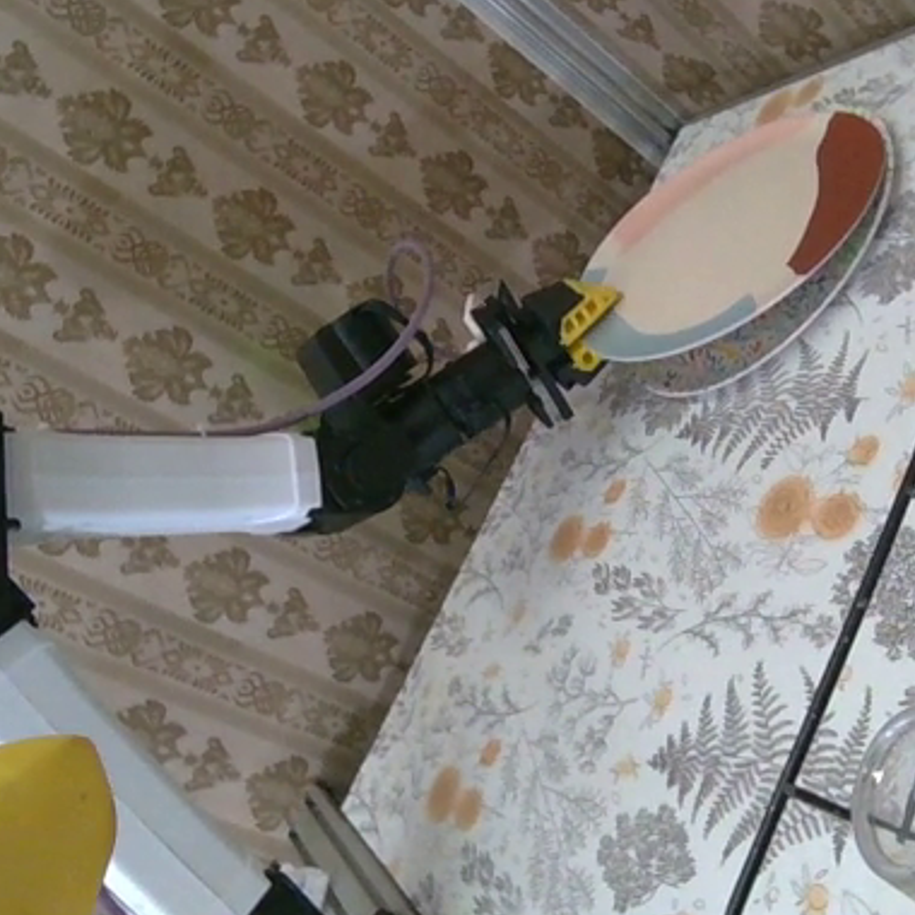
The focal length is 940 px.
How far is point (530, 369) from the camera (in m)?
0.674
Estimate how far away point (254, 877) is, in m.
0.500
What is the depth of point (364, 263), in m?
0.862
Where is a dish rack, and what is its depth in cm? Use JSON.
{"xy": [790, 790], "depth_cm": 29.9}
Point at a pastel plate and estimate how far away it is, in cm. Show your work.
Location: (742, 225)
Opposite edges: (590, 333), (882, 132)
Span in the image = sqrt((882 - 590)**2 + (333 - 132)**2) = 354 px
Real span ~ 24.6 cm
Distance = focal length * real span / span in the image = 940 * 24.6 / 354 = 65.3 cm
